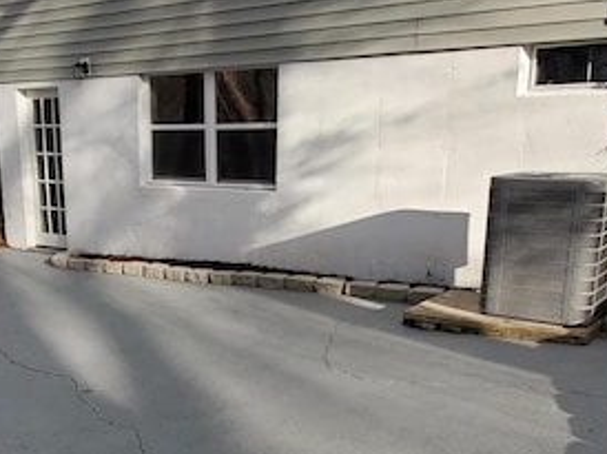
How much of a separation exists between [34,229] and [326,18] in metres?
4.99

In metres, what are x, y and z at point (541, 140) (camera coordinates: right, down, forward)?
(1.86, -0.65, 6.25)

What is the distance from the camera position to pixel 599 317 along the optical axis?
5.48m

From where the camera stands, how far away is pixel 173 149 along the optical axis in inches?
321

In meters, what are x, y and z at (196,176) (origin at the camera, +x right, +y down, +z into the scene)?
(-1.21, -0.54, 8.06)

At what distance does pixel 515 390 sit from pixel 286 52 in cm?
416

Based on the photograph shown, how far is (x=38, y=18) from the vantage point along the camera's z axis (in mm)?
8855

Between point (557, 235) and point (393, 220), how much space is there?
192 centimetres

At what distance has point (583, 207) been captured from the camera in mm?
5122

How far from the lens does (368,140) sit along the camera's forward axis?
6.97m

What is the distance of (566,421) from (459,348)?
1302mm

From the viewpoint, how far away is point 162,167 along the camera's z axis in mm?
8246

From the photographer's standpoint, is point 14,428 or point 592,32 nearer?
point 14,428

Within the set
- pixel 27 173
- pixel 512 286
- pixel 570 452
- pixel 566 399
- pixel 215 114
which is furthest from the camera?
pixel 27 173

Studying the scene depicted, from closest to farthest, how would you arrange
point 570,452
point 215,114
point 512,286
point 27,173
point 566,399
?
1. point 570,452
2. point 566,399
3. point 512,286
4. point 215,114
5. point 27,173

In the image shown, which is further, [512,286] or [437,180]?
[437,180]

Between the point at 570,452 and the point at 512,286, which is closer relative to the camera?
the point at 570,452

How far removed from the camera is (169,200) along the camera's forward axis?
8.13 m

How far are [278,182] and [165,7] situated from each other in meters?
2.26

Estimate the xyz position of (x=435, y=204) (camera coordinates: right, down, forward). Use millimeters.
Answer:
(1131, -164, 6697)

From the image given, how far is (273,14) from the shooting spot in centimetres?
731

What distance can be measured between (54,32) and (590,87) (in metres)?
5.93

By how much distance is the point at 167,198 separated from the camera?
8.13 metres
